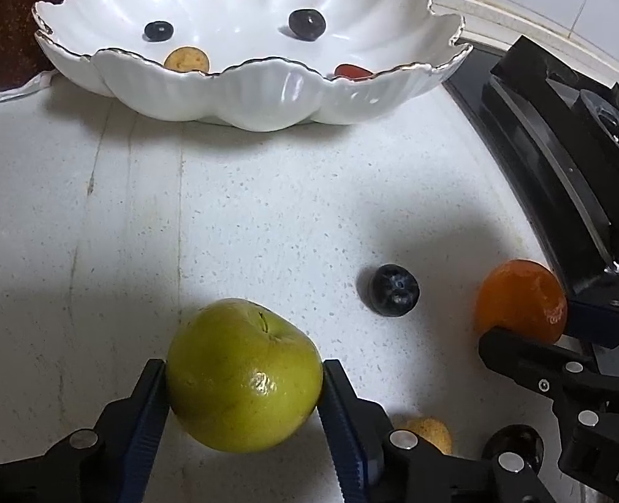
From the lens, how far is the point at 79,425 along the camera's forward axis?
0.358 ft

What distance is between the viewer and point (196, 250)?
0.521ft

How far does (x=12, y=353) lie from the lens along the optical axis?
11.6cm

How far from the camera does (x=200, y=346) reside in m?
0.092

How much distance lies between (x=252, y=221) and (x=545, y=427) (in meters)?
0.175

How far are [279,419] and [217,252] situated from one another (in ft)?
0.288

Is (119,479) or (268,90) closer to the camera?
(119,479)

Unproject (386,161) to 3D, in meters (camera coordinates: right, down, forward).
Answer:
(0.046, -0.052, 0.212)

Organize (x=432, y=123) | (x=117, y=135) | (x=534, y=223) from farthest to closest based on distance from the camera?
1. (x=432, y=123)
2. (x=534, y=223)
3. (x=117, y=135)

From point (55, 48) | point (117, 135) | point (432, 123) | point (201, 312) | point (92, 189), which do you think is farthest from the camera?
point (432, 123)

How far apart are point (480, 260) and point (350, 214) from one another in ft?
0.243

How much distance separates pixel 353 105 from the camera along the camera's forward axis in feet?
0.547

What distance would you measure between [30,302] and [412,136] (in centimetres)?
23.4

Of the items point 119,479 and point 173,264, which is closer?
point 119,479

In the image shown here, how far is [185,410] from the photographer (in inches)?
3.53

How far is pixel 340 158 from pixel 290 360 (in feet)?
0.447

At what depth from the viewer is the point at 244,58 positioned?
24.0 centimetres

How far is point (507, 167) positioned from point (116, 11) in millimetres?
309

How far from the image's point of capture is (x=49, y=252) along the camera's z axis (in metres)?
0.144

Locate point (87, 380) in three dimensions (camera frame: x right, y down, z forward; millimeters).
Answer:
(-83, 49, 119)

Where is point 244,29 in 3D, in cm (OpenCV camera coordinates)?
(-4.6, -18.3, 26.7)

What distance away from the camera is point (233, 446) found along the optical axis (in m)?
0.091

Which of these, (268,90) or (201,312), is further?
(268,90)
